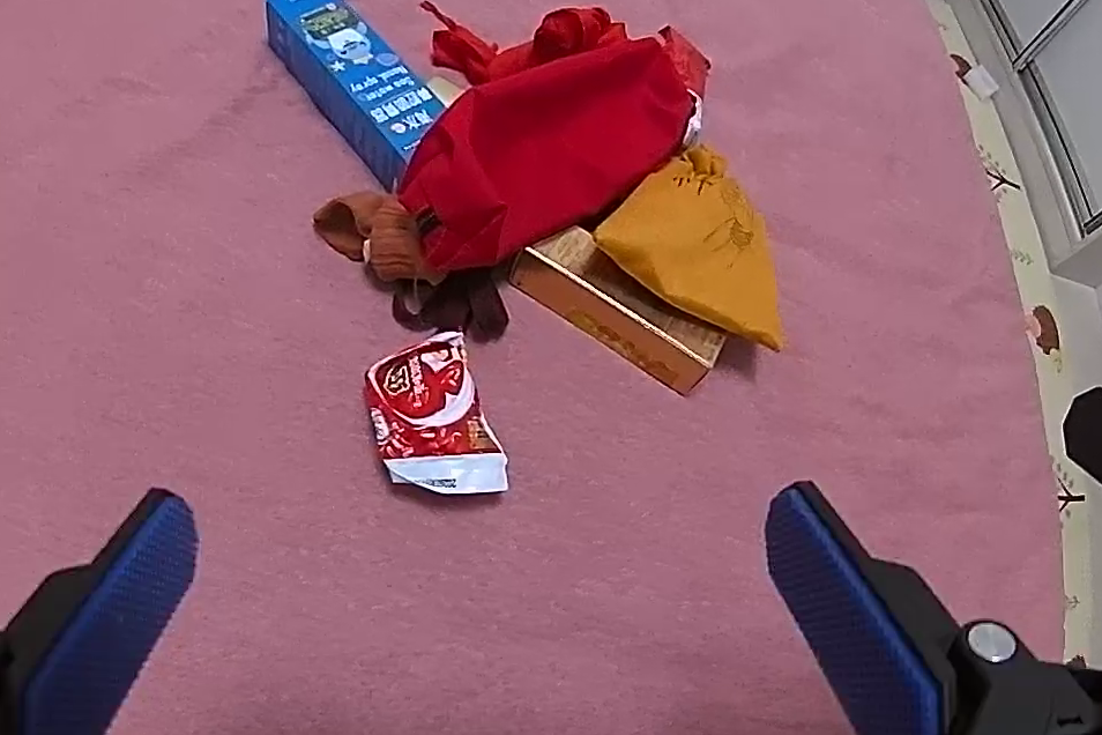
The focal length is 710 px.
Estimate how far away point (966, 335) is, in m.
0.461
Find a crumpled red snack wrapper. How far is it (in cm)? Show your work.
Pixel: (432, 416)
Opposite edges: (404, 350), (456, 496)
Apparent span = sqrt((456 - 404)^2 + (496 - 350)^2) = 155 px
Real span ≈ 7.7 cm
Depth = focal length * real span / apparent span = 710 * 7.7 / 155 = 35.3 cm
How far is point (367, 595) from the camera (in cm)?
32.0
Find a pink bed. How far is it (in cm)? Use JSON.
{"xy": [16, 42], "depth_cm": 42.3}
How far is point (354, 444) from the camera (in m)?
0.352
